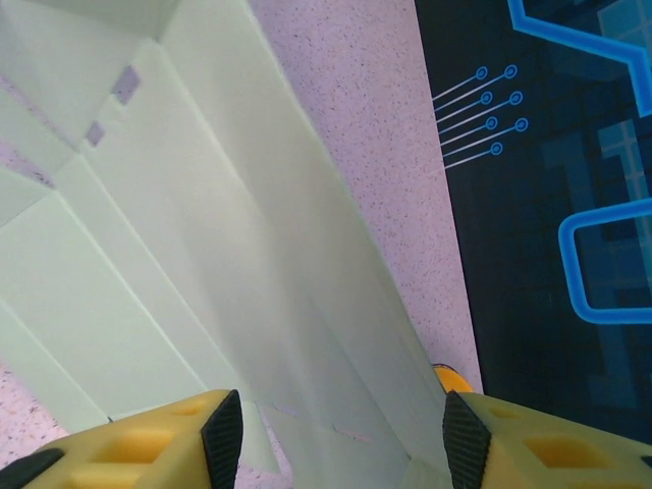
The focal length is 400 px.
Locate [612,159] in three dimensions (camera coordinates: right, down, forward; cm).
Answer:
(31.6, -9.9, 43.6)

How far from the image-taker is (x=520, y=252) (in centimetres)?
52.8

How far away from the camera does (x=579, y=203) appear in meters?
0.47

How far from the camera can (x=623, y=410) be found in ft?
1.48

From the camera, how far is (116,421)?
6.9 centimetres

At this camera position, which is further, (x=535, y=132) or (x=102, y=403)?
(x=535, y=132)

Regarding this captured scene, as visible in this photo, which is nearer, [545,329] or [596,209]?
[596,209]

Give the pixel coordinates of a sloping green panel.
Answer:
(214,234)

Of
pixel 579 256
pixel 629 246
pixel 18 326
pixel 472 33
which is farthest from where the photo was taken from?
pixel 472 33

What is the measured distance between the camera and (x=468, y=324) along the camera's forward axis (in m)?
0.59

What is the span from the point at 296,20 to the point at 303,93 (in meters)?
0.09

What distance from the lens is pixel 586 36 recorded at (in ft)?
1.46

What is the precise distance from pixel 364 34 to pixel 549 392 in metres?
0.54

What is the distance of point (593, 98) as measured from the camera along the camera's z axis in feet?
1.46

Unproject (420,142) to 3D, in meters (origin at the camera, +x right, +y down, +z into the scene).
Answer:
(0.136, -0.156, 0.583)

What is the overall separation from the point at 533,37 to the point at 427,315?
37.5 cm

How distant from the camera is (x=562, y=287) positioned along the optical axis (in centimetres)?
49.1

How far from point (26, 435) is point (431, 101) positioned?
61.6cm
